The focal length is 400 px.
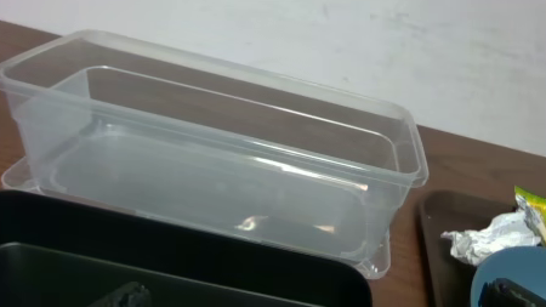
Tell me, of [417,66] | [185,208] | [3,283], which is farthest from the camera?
[417,66]

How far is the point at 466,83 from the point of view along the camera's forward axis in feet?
1.851

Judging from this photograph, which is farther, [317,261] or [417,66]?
[417,66]

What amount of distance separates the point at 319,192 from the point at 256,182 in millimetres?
46

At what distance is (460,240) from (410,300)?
91 mm

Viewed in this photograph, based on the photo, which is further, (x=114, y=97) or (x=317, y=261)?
(x=114, y=97)

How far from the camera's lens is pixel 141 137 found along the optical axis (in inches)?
11.22

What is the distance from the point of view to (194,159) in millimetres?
288

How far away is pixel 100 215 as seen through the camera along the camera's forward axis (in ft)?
0.927

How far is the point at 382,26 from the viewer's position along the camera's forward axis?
1.805 feet

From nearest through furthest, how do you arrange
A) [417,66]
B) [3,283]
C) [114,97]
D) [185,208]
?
[3,283] < [185,208] < [114,97] < [417,66]

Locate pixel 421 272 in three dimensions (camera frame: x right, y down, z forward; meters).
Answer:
(0.133, 0.107, 0.339)

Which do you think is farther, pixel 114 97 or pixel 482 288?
pixel 114 97

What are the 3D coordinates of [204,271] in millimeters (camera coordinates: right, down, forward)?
(-49, 86, 291)

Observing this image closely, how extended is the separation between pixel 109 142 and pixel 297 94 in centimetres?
17.4

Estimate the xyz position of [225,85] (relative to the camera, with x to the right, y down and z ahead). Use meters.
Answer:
(-0.046, -0.067, 0.396)

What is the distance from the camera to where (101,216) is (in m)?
0.283

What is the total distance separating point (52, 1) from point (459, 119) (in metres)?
0.641

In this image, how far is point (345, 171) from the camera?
268 mm

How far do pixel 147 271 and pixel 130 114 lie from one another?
113 mm

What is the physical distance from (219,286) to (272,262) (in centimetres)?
4.4

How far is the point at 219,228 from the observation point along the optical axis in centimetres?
32.8

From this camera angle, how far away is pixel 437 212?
409 mm
